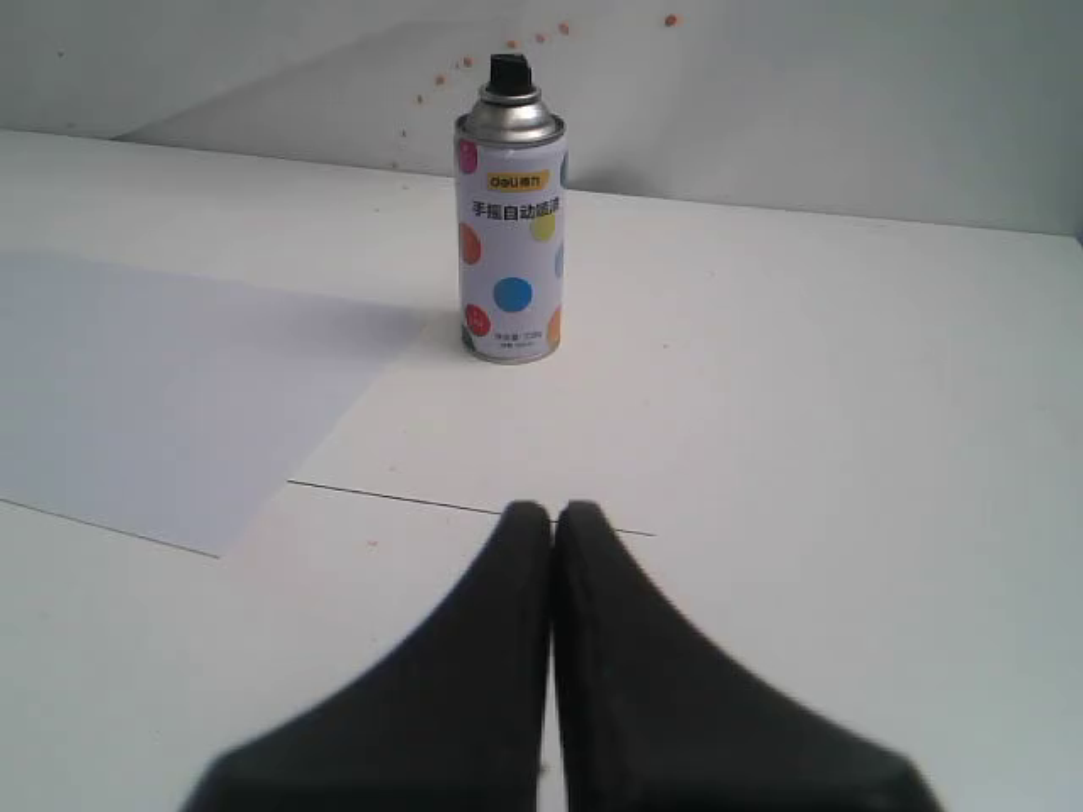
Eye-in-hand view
Prompt: What does the can at pixel (510,139) measure across? I need it in cm.
Response: 5.6

Prompt: So how far away from us is the paper at pixel (166,398) in this picture? I need it in cm.
Response: 44.3

Prompt: The can at pixel (510,139), length end to end? I need it in cm.
Response: 16.4

Prompt: What's the as-the-crow-flies distance from the can at pixel (510,139) to the paper at pixel (166,398)? I need it in cm.
Response: 22.5

